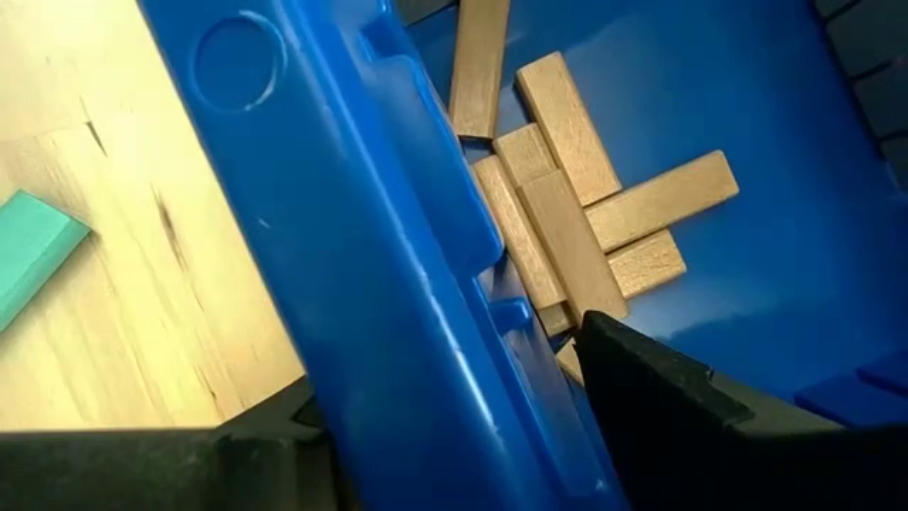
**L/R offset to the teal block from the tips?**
171 millimeters to the left

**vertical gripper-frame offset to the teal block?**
1 millimeter up

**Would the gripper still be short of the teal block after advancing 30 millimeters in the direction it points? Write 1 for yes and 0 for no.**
1

